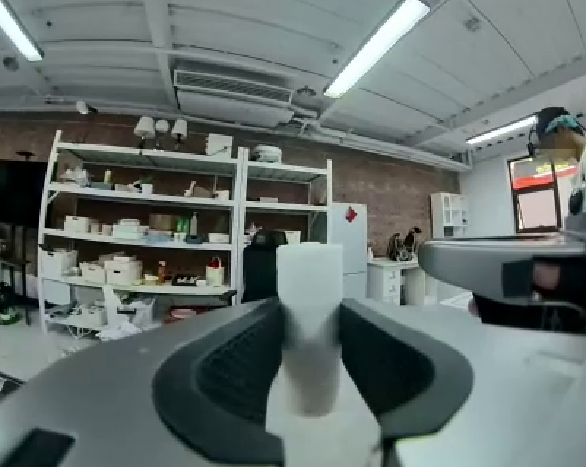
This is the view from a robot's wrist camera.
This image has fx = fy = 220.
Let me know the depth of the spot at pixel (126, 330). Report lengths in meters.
Around 1.64 m.
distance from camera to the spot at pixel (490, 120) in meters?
Around 2.57 m.
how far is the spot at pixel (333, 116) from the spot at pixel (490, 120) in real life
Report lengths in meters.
Around 2.74 m.
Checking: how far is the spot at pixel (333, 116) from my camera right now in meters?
Around 2.97 m.
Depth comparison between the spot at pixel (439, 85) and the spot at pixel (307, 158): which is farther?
The spot at pixel (307, 158).
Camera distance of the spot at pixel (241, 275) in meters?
Around 2.17 m.
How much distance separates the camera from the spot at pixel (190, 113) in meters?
Around 2.37 m.
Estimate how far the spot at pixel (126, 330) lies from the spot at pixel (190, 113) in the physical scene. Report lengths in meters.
Around 2.45 m.
